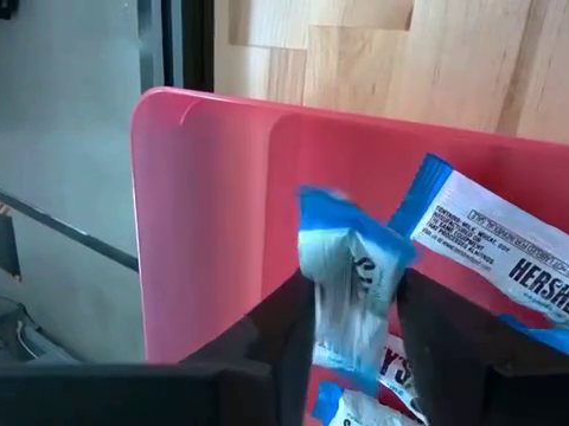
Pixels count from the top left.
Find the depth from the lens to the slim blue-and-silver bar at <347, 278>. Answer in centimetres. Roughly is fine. 9 cm
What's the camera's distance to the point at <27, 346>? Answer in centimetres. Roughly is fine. 259 cm
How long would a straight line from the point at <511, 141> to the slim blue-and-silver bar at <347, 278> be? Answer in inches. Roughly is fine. 3 in
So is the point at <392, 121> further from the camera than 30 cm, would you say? no
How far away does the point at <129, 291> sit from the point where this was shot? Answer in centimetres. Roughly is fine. 191 cm
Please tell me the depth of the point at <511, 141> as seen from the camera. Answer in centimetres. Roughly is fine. 13 cm
